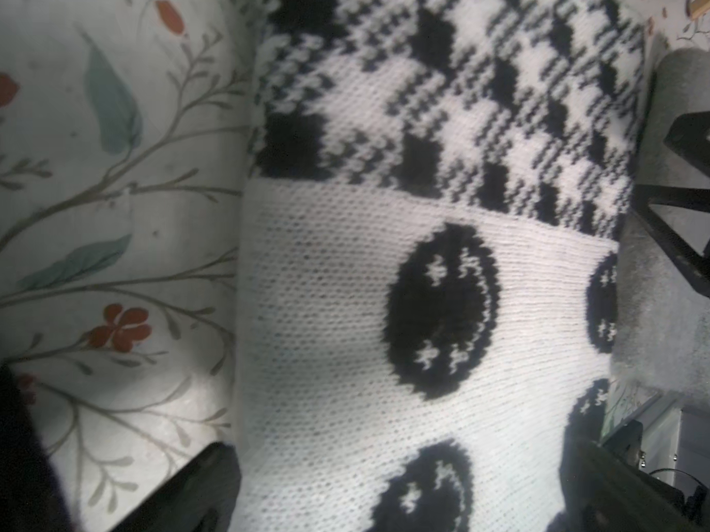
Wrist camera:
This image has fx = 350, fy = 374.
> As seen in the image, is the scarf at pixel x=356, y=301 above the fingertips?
Yes.
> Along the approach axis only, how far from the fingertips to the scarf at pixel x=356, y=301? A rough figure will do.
It's 0.03 m.
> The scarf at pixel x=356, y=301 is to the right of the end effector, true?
no
